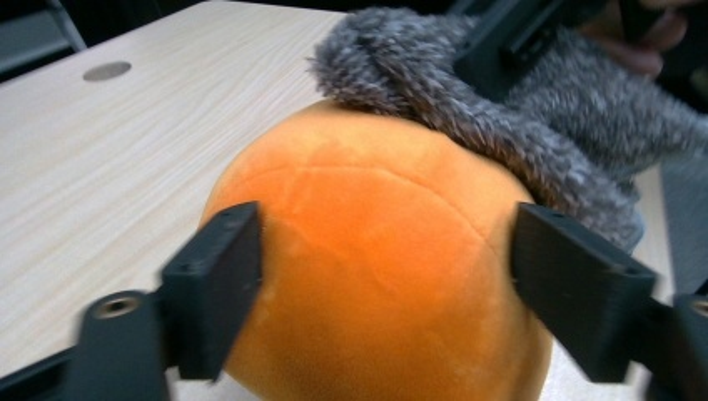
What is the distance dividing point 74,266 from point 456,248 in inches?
8.73

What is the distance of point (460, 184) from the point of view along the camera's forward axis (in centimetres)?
8.7

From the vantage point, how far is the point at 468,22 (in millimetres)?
116

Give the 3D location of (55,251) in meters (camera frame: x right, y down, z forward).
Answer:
(-0.178, 0.030, 0.214)

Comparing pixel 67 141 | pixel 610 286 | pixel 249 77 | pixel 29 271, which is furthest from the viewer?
pixel 249 77

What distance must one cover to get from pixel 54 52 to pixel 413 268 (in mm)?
2155

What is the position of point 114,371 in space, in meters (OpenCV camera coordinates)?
(-0.032, 0.023, 0.048)

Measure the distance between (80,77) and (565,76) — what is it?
1.512 feet

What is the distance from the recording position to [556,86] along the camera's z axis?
0.406 ft

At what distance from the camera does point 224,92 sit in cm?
34.6

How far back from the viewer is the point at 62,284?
0.646 ft

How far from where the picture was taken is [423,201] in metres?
0.084

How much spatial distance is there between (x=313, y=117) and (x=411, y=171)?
3.2cm

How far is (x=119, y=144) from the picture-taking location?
0.292 metres

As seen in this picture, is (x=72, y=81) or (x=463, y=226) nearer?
(x=463, y=226)

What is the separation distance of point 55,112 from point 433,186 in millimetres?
395

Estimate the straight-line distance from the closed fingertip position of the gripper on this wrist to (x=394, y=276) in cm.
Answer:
3.2

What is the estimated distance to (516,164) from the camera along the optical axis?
0.369 feet

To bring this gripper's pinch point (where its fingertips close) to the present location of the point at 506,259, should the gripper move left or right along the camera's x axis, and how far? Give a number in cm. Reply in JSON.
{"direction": "right", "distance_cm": 2.8}

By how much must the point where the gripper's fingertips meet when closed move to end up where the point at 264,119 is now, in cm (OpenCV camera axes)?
(-8.6, -7.7, 19.5)

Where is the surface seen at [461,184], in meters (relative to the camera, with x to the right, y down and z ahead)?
(0.026, -0.004, 0.087)

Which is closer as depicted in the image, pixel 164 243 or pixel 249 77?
pixel 164 243

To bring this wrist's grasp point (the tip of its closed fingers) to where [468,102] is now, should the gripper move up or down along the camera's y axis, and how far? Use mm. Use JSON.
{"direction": "up", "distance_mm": 37}

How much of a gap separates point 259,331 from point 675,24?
185mm

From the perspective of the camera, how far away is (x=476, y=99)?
11.1 cm

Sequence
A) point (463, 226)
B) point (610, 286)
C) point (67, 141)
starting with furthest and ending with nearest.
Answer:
point (67, 141)
point (463, 226)
point (610, 286)

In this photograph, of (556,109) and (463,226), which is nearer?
(463,226)
